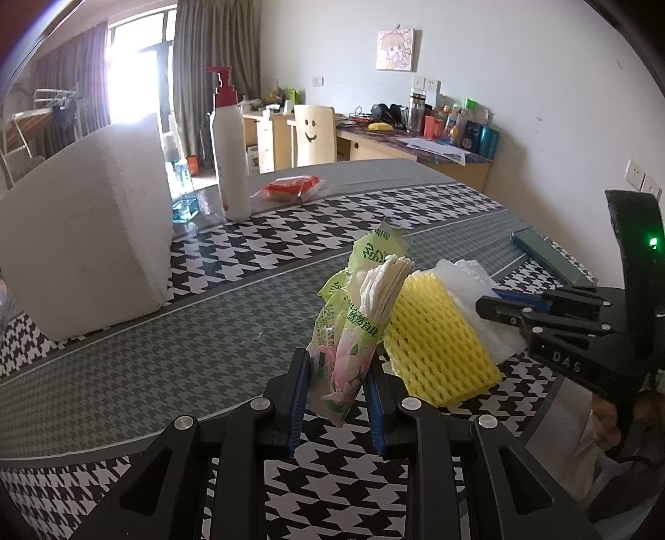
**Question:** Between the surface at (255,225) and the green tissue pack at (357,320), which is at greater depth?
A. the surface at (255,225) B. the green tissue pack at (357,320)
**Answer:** A. the surface at (255,225)

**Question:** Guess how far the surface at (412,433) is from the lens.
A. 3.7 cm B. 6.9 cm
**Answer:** B. 6.9 cm

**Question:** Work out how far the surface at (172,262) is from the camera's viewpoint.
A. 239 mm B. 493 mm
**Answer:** A. 239 mm

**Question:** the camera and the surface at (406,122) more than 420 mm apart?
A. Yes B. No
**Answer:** A. Yes

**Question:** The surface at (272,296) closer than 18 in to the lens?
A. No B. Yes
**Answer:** B. Yes

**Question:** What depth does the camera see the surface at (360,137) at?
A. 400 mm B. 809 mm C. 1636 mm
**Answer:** B. 809 mm

